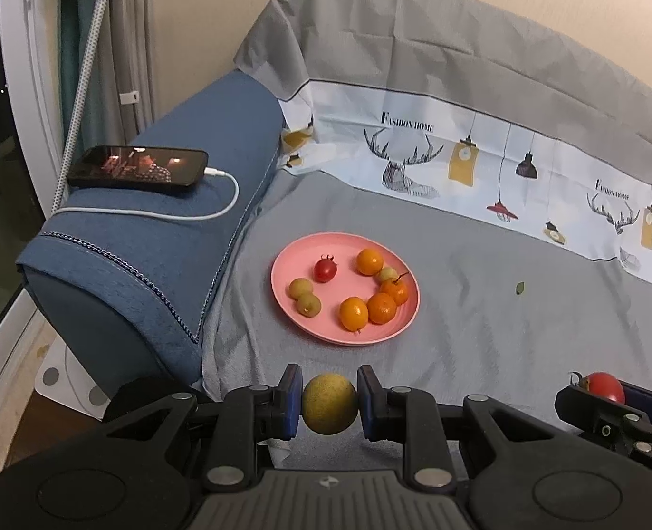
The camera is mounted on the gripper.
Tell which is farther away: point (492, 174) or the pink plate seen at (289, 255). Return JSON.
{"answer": "point (492, 174)"}
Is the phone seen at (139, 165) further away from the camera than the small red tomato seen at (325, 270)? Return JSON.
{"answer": false}
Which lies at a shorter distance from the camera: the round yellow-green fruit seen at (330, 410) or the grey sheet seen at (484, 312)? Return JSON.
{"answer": "round yellow-green fruit"}
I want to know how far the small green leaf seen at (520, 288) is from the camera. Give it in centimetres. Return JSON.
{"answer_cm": 54.4}
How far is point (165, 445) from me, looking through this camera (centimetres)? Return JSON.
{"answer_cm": 6.5}
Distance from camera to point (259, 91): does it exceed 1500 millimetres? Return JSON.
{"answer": false}
